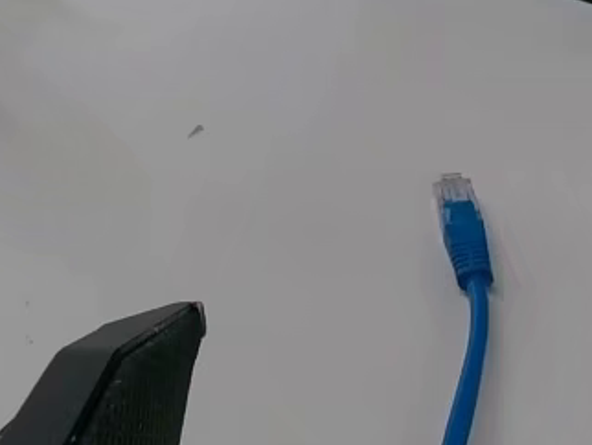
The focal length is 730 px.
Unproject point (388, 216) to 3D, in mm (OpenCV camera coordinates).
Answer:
(28, -2, 213)

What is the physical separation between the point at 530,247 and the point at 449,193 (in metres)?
0.029

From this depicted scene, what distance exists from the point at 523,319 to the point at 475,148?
71mm

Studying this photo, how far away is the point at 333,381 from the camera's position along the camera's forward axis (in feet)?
0.563

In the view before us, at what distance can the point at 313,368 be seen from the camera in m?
0.174

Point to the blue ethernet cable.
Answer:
(455, 423)

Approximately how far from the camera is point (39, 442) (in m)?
0.066

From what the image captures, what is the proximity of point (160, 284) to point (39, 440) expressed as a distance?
0.135 metres

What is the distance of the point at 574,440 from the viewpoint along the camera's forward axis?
154 millimetres

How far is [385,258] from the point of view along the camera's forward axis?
20.1 cm

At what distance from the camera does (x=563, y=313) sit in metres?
0.183

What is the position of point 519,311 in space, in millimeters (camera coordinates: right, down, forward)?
(59, 23, 185)

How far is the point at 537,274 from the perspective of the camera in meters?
0.194

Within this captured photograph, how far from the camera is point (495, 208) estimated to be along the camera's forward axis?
21.3 cm
